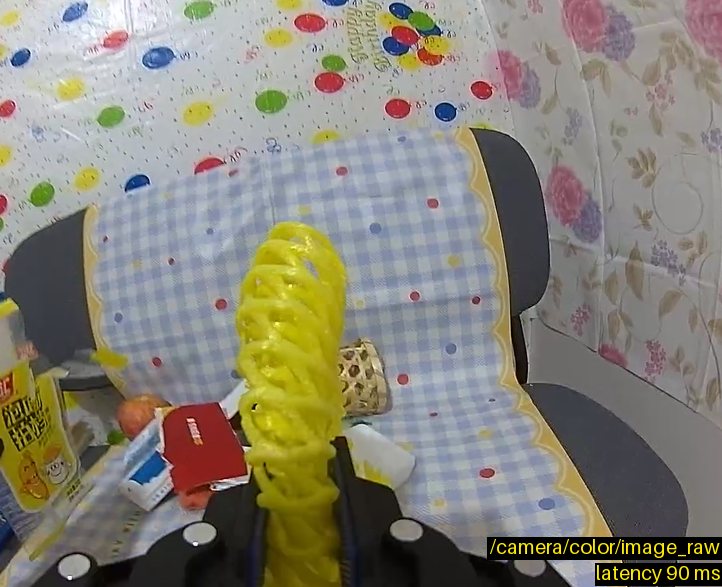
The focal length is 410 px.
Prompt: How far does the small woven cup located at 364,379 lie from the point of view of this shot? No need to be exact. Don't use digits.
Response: four hundred fifty-two millimetres

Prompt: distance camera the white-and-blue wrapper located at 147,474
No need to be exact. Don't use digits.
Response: three hundred nineteen millimetres

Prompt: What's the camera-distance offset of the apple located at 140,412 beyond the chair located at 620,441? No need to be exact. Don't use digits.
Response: one hundred forty-one millimetres

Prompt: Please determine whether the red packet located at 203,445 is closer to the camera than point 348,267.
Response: yes

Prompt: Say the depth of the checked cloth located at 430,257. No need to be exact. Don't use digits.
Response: five hundred nineteen millimetres

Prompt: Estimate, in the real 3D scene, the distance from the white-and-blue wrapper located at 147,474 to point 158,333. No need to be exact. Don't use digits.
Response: two hundred twenty-five millimetres

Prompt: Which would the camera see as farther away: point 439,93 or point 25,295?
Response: point 439,93

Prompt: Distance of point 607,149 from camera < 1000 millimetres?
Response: yes

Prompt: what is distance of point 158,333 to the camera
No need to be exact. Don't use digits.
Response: four hundred ninety-five millimetres

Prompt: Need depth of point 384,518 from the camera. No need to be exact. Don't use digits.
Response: seventy-six millimetres

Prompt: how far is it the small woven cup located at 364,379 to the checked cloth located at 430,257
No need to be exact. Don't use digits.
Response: one hundred eighty millimetres

